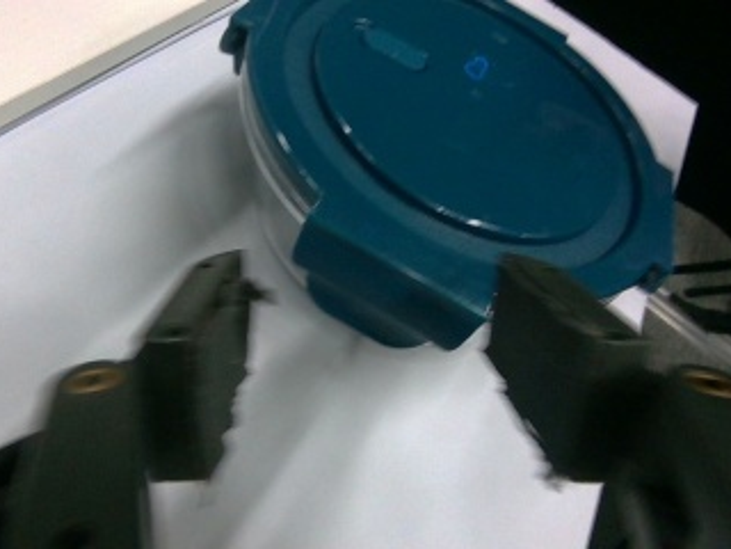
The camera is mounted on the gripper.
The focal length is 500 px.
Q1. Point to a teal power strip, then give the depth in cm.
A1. Not in this picture.

